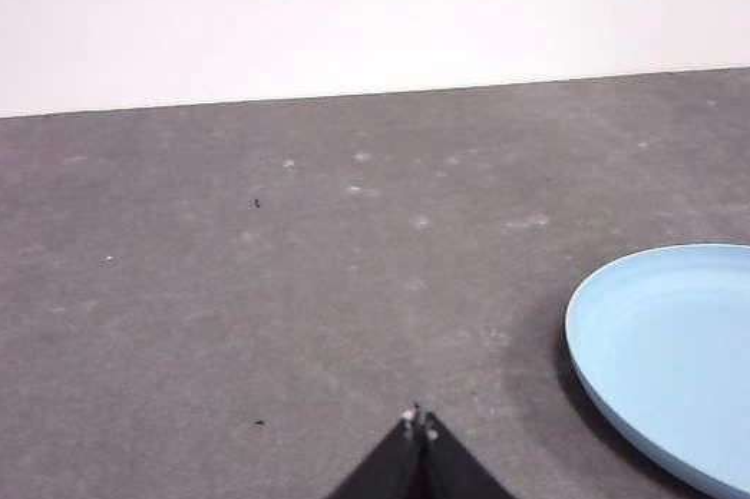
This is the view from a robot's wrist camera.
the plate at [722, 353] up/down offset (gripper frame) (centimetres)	down: 7
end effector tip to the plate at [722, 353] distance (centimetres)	26
